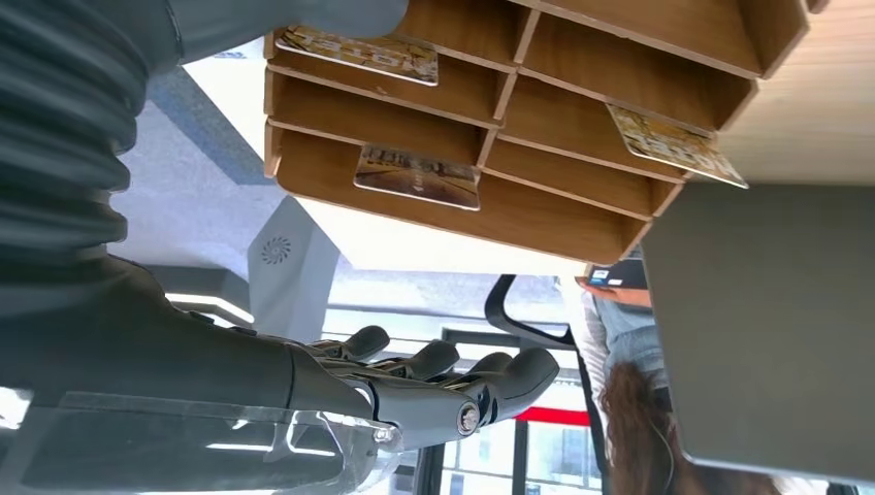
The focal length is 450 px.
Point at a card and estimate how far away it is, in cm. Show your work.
Position in the image: (390, 57)
Edge pixels: (286, 31), (437, 69)
Span in pixels = sqrt((437 - 286)^2 + (69 - 31)^2) = 156 px
Actual span ≈ 5.5 cm
Depth = focal length * actual span / span in pixels = 450 * 5.5 / 156 = 15.9 cm
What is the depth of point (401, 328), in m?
3.484
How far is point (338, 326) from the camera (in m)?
3.563
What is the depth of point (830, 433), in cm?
22.8
